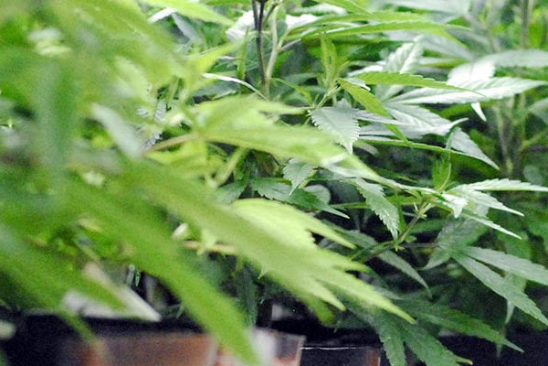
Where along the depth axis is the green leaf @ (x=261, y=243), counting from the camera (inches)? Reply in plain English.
The green leaf @ (x=261, y=243) lies at roughly 15 inches from the camera.
